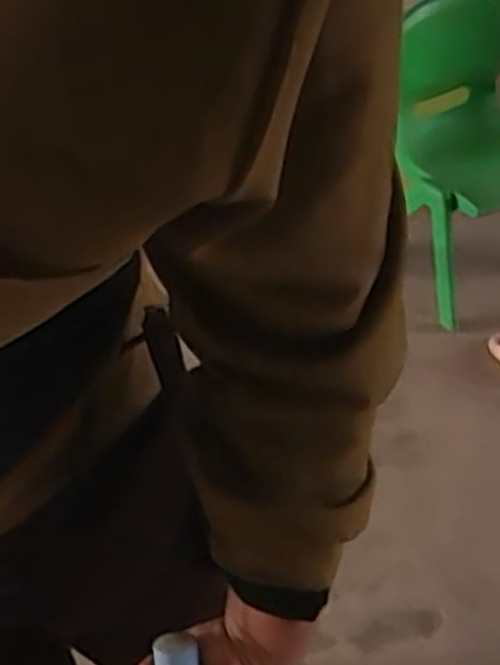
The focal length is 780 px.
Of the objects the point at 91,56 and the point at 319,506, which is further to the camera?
the point at 319,506

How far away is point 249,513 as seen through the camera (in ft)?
1.357

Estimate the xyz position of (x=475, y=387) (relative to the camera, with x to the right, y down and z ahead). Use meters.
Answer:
(0.459, 0.115, 1.519)

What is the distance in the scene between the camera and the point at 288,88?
0.207m

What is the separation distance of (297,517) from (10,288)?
0.223 m

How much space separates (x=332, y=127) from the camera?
25.3cm

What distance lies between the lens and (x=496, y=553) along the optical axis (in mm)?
1250

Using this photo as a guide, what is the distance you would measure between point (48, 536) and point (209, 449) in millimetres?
141

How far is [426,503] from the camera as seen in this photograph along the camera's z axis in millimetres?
1294

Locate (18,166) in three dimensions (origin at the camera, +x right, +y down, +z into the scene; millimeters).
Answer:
(-56, -40, 214)

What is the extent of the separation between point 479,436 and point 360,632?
465 mm

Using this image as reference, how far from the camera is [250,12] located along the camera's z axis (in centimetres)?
19.8

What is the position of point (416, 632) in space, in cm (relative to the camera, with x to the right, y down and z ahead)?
(26.2, 47.3, 114.3)

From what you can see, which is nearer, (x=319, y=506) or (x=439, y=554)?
(x=319, y=506)

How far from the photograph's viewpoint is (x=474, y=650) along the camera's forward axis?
3.702ft

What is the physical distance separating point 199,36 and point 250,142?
0.089ft

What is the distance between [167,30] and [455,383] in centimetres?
139.8

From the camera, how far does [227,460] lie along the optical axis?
423 mm

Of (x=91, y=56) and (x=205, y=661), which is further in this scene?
(x=205, y=661)

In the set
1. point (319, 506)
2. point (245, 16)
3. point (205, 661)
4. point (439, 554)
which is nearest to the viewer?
point (245, 16)

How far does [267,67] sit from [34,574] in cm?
40.0

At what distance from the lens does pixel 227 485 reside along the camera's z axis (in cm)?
42.1

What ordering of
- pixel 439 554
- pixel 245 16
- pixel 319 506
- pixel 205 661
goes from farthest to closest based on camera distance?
pixel 439 554 > pixel 205 661 > pixel 319 506 > pixel 245 16
